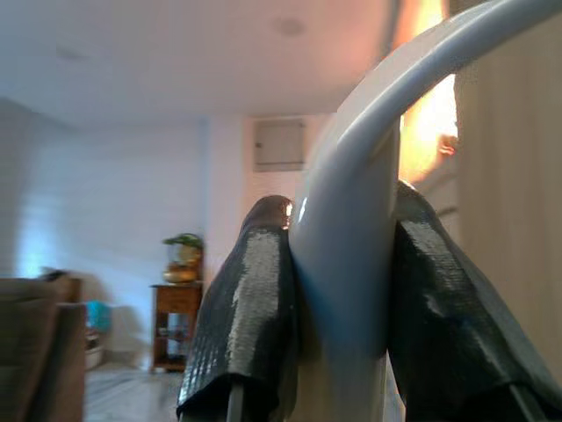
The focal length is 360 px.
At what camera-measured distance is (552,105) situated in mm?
864

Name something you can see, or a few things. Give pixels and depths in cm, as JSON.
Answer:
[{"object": "dustpan handle", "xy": [352, 264], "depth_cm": 6.4}]

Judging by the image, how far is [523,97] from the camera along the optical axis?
34.73 inches

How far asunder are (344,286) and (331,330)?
11mm

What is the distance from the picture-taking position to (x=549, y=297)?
0.814 metres

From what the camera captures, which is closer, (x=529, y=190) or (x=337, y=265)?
(x=337, y=265)

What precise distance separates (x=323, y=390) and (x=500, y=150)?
989mm

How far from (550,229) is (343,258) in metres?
1.003

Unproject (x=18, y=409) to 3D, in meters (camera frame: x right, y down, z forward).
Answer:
(-0.616, 0.474, 0.827)

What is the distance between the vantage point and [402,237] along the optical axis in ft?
0.218

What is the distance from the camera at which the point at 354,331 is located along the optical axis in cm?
7.0

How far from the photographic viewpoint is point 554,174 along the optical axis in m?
0.855

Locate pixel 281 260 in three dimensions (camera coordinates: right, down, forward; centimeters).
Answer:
(0.0, 1.0, 6.3)

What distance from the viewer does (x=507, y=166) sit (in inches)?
34.62

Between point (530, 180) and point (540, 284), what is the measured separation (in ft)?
0.817

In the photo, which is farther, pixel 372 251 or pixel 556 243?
pixel 556 243

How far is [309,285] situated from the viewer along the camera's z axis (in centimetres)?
6.7
